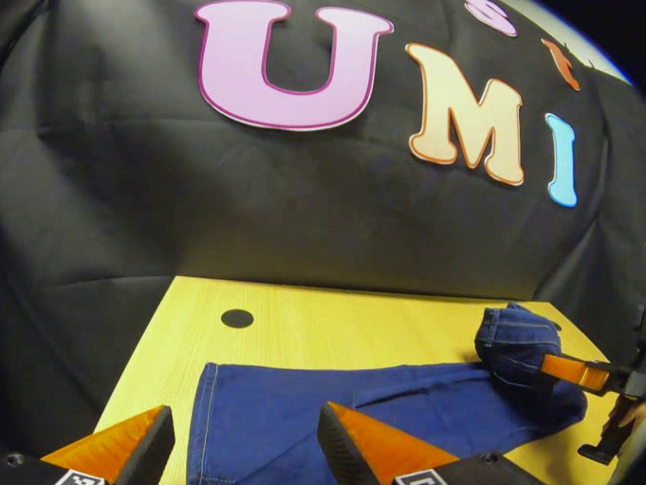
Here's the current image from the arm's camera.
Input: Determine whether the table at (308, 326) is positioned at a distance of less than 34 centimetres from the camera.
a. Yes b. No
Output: b
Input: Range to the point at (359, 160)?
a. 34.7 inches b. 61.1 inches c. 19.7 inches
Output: c
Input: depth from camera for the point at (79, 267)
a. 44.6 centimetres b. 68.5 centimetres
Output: a
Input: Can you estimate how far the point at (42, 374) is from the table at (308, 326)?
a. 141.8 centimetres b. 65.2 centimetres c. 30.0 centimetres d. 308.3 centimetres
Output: b
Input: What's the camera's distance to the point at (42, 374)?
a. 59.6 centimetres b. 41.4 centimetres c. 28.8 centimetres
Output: b
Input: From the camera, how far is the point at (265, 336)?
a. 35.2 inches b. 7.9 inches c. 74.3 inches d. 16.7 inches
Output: d
